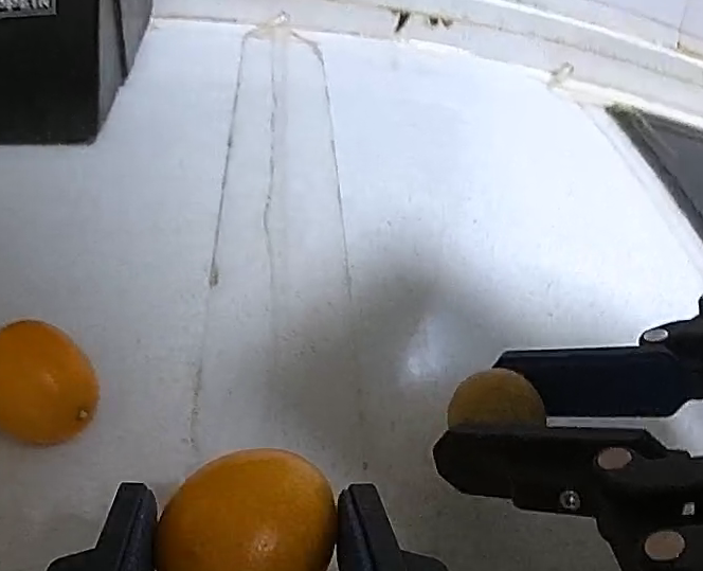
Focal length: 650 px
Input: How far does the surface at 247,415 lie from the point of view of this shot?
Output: 18.4 centimetres
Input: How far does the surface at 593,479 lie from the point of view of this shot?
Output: 12.0 centimetres
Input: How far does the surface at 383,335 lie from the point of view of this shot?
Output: 21.9 centimetres
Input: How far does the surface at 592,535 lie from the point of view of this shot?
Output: 17.6 centimetres
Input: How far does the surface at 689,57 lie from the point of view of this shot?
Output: 45.8 centimetres
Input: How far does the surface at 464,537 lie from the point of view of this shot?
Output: 16.7 centimetres
